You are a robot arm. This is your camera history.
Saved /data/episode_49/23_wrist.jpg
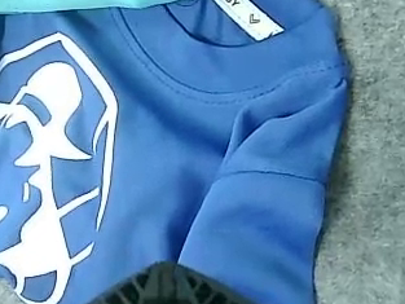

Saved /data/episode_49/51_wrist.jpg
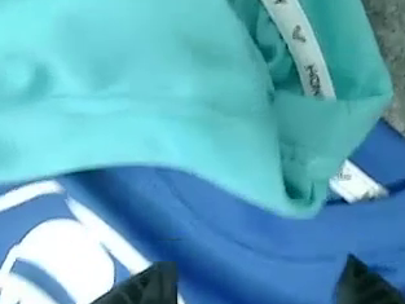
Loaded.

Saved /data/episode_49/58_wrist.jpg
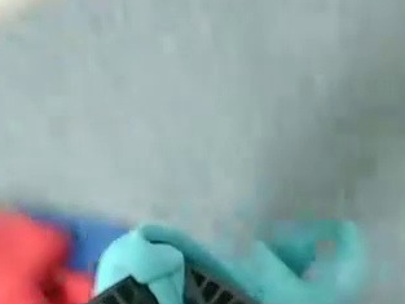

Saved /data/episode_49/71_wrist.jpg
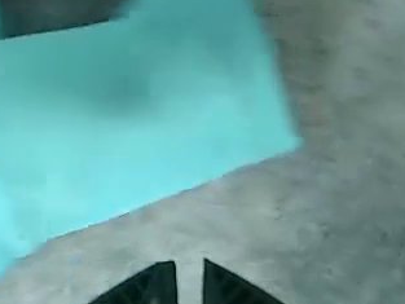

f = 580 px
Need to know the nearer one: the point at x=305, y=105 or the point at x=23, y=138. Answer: point at x=23, y=138
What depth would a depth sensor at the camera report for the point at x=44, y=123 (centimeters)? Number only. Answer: 15.9
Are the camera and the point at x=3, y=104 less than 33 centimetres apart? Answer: yes
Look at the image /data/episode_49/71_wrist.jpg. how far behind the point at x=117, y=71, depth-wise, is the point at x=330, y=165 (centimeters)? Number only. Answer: 3.0
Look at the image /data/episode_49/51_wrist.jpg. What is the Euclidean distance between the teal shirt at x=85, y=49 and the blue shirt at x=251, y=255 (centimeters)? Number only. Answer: 9.4
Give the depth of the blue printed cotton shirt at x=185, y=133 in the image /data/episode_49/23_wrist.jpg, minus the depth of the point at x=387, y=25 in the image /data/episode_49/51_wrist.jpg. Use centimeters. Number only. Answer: 5.7
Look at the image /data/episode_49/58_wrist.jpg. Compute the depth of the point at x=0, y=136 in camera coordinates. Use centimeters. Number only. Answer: 42.3
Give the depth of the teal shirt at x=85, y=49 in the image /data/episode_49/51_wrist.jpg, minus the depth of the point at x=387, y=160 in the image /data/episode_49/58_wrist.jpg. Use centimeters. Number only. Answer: -16.9
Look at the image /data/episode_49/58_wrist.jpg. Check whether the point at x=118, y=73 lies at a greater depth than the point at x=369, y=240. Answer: yes
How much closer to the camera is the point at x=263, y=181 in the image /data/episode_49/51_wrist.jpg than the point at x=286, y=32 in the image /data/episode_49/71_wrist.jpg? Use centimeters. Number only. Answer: 3.3
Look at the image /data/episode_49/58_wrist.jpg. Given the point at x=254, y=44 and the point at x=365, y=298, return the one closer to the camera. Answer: point at x=365, y=298
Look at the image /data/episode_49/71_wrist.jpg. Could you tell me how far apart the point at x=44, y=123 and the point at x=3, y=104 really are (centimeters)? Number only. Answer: 1.2
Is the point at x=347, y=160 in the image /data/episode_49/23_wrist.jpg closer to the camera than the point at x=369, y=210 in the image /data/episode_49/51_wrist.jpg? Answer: no
